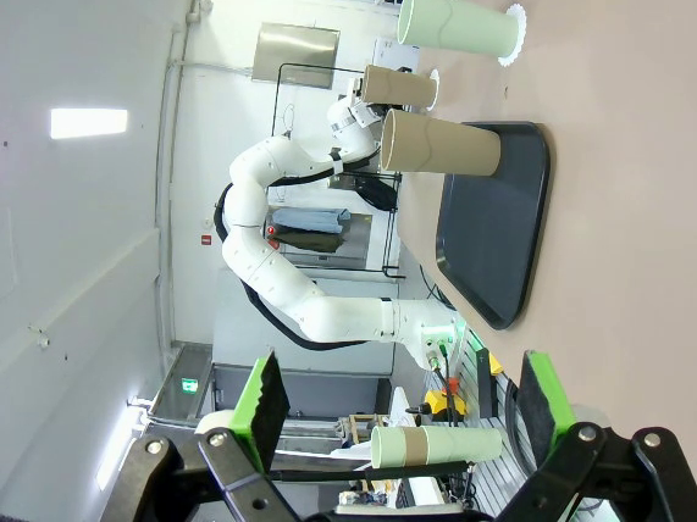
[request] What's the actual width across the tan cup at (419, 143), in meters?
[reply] 0.070
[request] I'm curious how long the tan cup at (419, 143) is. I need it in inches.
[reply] 6.6
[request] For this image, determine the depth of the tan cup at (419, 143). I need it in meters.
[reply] 0.563
